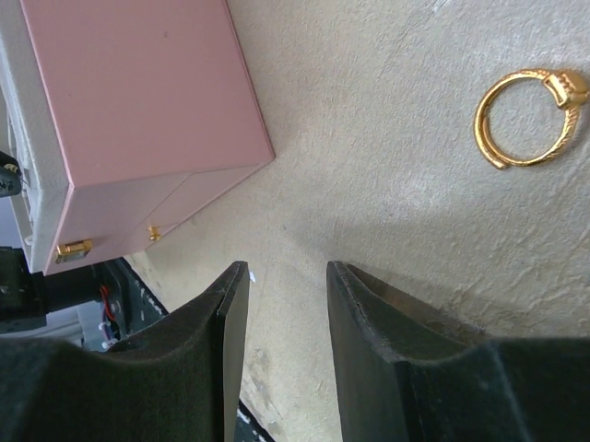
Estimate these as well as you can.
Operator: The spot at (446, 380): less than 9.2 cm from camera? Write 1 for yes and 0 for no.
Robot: 1
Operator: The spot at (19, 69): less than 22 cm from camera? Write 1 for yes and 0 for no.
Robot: 1
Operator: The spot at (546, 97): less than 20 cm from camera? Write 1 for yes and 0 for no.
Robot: 1
